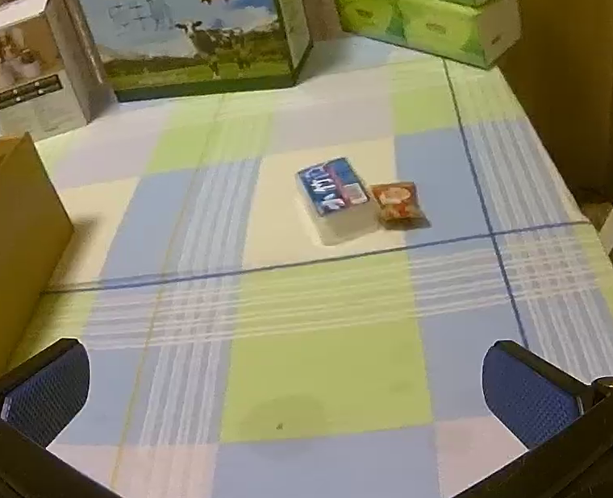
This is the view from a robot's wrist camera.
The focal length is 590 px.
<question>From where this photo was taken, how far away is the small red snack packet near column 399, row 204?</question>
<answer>around 53.9 cm</answer>
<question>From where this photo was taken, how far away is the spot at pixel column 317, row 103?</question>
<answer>around 72.9 cm</answer>
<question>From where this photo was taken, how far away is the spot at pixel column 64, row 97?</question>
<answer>around 77.7 cm</answer>
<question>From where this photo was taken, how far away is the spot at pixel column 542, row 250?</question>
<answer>around 48.7 cm</answer>
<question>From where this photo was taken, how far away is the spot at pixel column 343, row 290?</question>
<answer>around 50.2 cm</answer>
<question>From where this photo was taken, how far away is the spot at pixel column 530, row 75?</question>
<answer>around 89.2 cm</answer>
